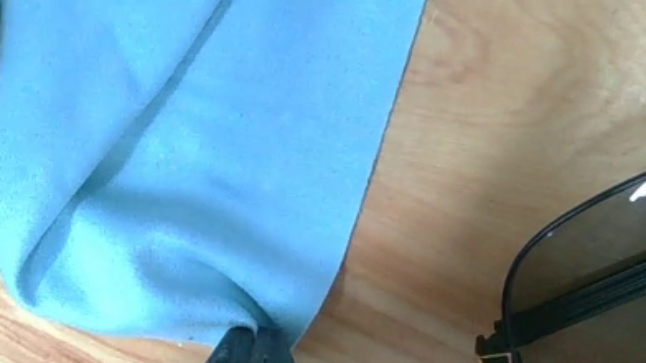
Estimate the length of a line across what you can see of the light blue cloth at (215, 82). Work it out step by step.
Physical size ≈ 7.5 cm
Edges: (1, 28), (385, 125)
Size in the image = sqrt((385 - 1)^2 + (125 - 28)^2) = 396 px
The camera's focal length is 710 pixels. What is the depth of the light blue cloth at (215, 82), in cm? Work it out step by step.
Distance = focal length * physical size / size in the image = 710 * 7.5 / 396 = 13.4 cm
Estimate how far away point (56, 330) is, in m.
0.170
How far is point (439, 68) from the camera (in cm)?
12.4
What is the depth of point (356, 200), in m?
0.135
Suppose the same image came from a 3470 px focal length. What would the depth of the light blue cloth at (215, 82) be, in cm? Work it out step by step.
Distance = focal length * physical size / size in the image = 3470 * 7.5 / 396 = 65.7 cm
